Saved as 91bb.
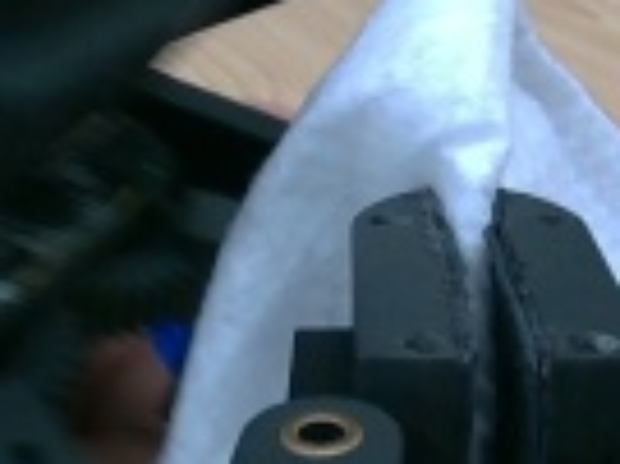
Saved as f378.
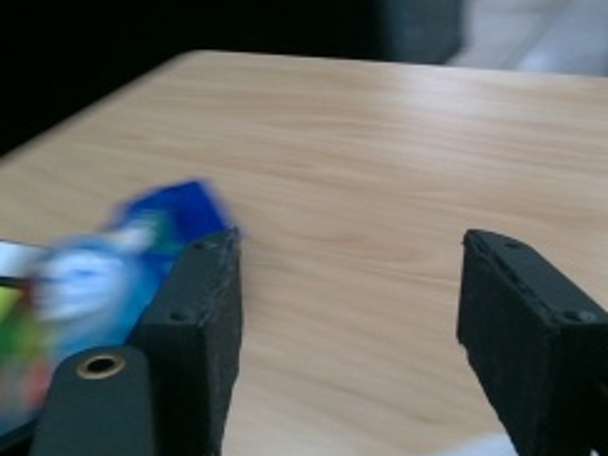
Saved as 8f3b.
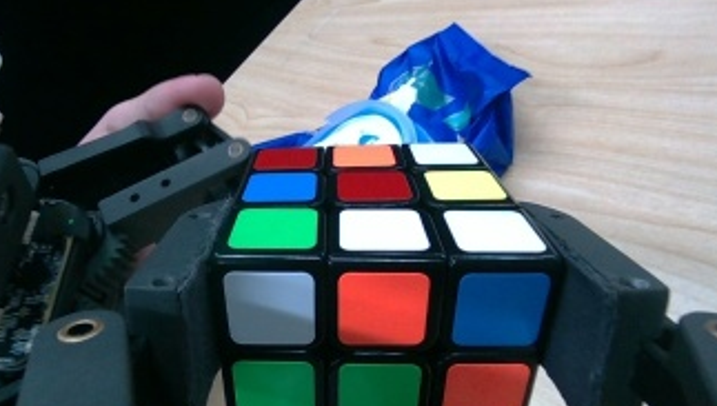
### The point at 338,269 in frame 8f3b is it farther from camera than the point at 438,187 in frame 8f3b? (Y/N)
N

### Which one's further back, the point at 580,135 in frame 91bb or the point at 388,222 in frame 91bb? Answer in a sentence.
Measured from the camera, the farther of the point at 580,135 in frame 91bb and the point at 388,222 in frame 91bb is the point at 580,135 in frame 91bb.

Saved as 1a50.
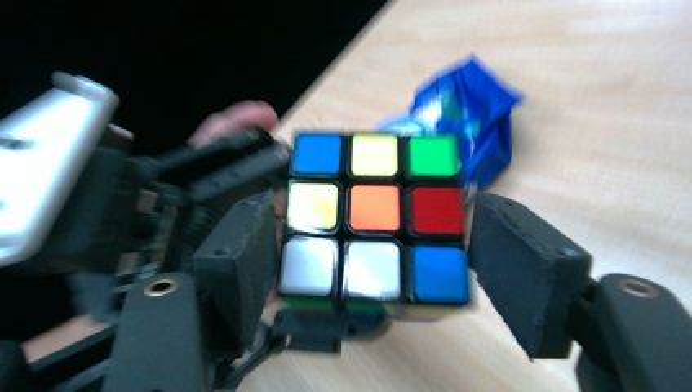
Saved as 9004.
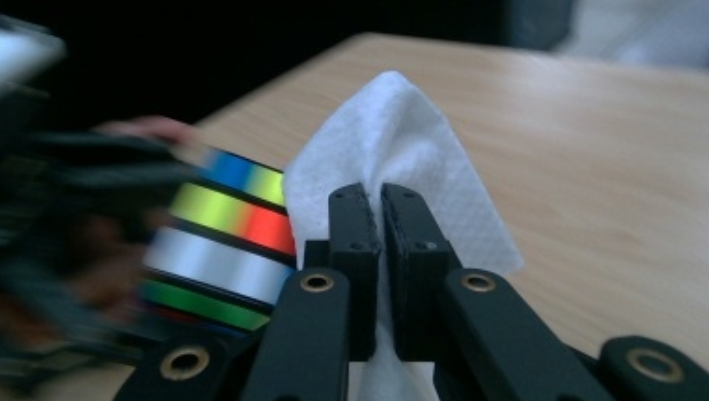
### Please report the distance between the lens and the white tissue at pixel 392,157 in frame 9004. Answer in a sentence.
The camera's distance to the white tissue at pixel 392,157 in frame 9004 comes out to 125 millimeters.

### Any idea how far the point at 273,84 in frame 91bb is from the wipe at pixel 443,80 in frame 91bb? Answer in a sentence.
The direct distance between the point at 273,84 in frame 91bb and the wipe at pixel 443,80 in frame 91bb works out to 337 millimeters.

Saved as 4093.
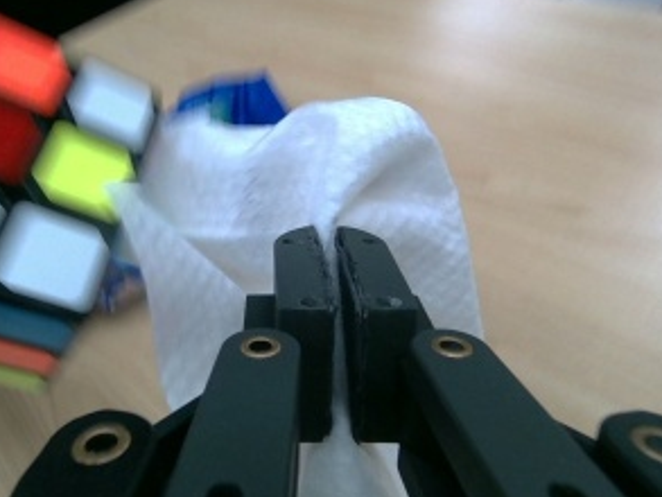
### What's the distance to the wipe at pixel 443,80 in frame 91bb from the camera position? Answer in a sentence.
The camera's distance to the wipe at pixel 443,80 in frame 91bb comes out to 129 millimeters.

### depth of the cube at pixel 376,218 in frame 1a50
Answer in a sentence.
The camera's distance to the cube at pixel 376,218 in frame 1a50 comes out to 113 millimeters.

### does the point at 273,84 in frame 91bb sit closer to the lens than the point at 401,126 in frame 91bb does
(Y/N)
N

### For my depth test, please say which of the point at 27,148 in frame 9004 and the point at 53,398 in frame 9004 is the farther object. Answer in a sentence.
Comparing how far the point at 27,148 in frame 9004 and the point at 53,398 in frame 9004 are from the camera, the farther is the point at 53,398 in frame 9004.

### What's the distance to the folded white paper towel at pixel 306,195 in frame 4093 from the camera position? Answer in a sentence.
Seen from the camera, the folded white paper towel at pixel 306,195 in frame 4093 lies at a depth of 125 millimeters.

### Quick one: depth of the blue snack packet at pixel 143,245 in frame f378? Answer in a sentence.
Judging by eye, the blue snack packet at pixel 143,245 in frame f378 is 318 millimeters from the camera.

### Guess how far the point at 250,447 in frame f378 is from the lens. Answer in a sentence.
In camera coordinates, the point at 250,447 in frame f378 has a depth of 229 millimeters.

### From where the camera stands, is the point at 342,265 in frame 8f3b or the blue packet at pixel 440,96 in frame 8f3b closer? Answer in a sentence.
Comparing the point at 342,265 in frame 8f3b with the blue packet at pixel 440,96 in frame 8f3b, the nearer to the camera is the point at 342,265 in frame 8f3b.

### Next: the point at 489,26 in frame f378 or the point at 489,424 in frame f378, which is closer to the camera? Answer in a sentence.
Of the point at 489,26 in frame f378 and the point at 489,424 in frame f378, the camera is closer to the point at 489,424 in frame f378.

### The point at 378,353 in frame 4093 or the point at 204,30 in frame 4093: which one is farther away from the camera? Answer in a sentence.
Looking at the point at 378,353 in frame 4093 and the point at 204,30 in frame 4093, the one further back is the point at 204,30 in frame 4093.

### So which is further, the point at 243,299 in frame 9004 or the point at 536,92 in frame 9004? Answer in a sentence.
Of the two, the point at 243,299 in frame 9004 and the point at 536,92 in frame 9004, the farther is the point at 536,92 in frame 9004.

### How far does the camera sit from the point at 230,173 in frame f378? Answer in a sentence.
The distance between the lens and the point at 230,173 in frame f378 is 417 millimeters.

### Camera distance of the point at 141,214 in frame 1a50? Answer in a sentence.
Along the camera's viewing axis, the point at 141,214 in frame 1a50 is 142 millimeters out.

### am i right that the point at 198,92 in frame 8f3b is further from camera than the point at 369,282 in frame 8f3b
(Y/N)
Y

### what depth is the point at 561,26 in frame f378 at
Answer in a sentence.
The distance from the camera to the point at 561,26 in frame f378 is 2196 millimeters.

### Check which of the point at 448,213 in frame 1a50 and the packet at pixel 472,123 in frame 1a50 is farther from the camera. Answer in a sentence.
Comparing how far the point at 448,213 in frame 1a50 and the packet at pixel 472,123 in frame 1a50 are from the camera, the farther is the packet at pixel 472,123 in frame 1a50.

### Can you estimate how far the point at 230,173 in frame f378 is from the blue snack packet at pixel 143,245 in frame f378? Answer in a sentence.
A string stretched from the blue snack packet at pixel 143,245 in frame f378 to the point at 230,173 in frame f378 would measure 119 millimeters.

